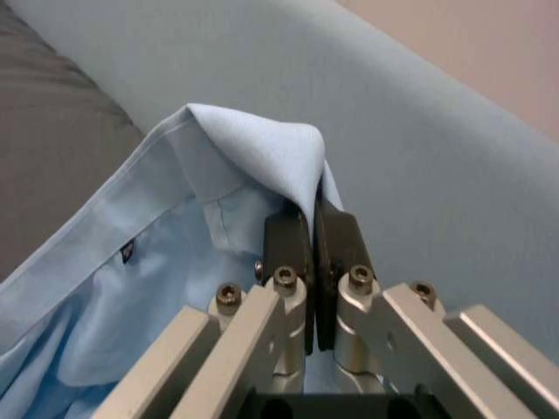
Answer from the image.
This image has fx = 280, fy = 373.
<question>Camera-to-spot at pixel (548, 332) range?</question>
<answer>It's 42.8 cm away.</answer>
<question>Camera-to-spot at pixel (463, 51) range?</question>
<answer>It's 48.5 cm away.</answer>
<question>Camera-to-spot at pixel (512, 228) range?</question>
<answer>It's 41.8 cm away.</answer>
